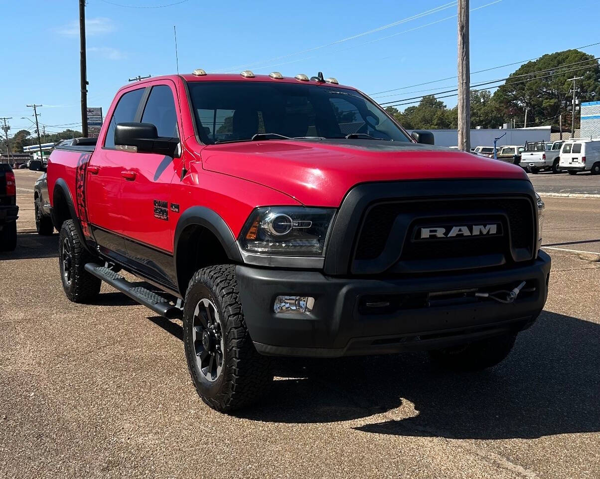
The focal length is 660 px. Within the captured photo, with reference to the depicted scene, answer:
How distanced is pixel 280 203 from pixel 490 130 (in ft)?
237

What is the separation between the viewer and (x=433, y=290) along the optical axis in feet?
10.3

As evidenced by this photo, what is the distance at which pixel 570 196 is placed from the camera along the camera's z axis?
813 inches

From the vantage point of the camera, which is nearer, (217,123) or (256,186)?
(256,186)

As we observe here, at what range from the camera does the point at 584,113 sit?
56312 millimetres

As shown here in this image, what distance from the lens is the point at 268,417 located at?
3578 millimetres

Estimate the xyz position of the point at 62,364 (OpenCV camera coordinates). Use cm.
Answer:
(-166, 87, 457)

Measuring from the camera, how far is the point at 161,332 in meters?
5.41

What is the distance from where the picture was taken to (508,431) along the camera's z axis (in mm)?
3395

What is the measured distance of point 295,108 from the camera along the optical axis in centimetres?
466

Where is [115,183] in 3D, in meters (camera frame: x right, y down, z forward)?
(-1.41, -0.43, 5.04)

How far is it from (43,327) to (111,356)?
1.16 meters

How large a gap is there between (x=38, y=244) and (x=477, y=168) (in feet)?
32.4

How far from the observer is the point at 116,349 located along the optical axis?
16.2 feet

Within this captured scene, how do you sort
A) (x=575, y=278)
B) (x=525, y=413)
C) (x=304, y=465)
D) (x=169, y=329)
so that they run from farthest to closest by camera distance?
(x=575, y=278) > (x=169, y=329) > (x=525, y=413) > (x=304, y=465)

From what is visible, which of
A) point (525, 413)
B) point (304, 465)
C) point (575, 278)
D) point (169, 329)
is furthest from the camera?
point (575, 278)

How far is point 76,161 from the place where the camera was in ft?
20.1

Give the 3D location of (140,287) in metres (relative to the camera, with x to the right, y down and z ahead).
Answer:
(-1.21, 0.36, 4.98)

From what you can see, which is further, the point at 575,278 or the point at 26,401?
the point at 575,278

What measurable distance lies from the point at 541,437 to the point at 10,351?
374cm

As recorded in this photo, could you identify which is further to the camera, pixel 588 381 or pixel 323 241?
pixel 588 381

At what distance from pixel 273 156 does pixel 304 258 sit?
659 mm

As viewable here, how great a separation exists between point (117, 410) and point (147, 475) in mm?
835
